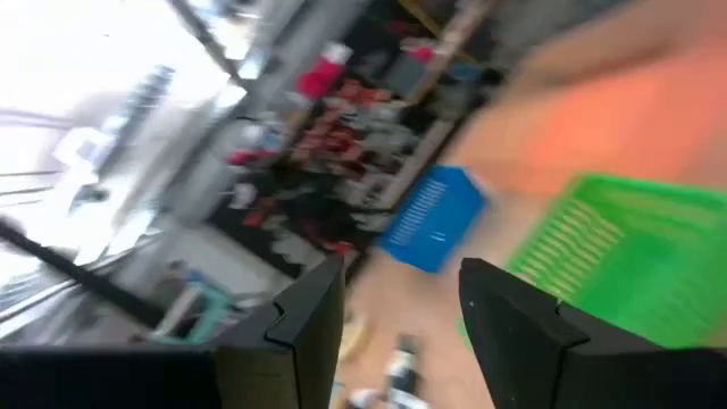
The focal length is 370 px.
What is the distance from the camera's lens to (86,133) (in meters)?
2.769

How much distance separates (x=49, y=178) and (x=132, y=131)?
0.696 meters

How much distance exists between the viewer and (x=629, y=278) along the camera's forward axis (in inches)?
9.48

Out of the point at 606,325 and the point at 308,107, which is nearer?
the point at 606,325

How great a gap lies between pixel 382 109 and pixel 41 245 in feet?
7.013

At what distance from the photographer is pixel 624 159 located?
0.311m

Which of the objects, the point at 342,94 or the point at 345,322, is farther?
the point at 342,94

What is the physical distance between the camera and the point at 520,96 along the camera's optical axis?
0.569 meters

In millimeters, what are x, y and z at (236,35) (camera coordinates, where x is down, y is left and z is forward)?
(-1349, 1016, 2882)

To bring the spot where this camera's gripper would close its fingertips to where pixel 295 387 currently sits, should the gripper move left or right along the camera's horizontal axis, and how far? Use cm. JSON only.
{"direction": "left", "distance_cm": 2.2}

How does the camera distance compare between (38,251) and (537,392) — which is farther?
(38,251)

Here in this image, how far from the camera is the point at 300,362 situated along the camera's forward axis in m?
0.061

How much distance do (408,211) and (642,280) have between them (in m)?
0.354

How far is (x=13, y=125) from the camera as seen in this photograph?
243.0 cm

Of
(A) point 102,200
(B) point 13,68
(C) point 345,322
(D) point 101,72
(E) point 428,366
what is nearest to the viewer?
(E) point 428,366

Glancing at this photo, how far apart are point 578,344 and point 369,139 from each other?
94.35 inches

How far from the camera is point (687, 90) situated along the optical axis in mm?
296

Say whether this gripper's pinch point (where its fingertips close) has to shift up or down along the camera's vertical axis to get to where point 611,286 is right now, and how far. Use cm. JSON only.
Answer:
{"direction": "down", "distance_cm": 3.6}

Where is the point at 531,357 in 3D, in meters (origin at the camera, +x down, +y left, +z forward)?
(0.028, -0.031, 0.068)

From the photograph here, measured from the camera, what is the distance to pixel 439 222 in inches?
18.58

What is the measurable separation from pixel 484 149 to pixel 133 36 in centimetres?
290.2

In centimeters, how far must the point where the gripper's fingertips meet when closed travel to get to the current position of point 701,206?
17.5

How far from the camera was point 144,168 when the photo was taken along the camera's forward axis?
3071 millimetres

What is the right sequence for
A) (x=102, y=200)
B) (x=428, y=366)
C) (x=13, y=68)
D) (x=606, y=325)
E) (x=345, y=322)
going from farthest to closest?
(x=102, y=200) → (x=13, y=68) → (x=345, y=322) → (x=428, y=366) → (x=606, y=325)

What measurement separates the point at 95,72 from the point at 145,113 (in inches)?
17.30

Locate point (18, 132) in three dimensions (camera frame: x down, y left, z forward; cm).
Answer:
(-50.6, 236.3, 247.9)

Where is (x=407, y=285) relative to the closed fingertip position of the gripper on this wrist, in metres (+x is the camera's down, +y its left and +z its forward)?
(0.092, -0.048, 0.404)
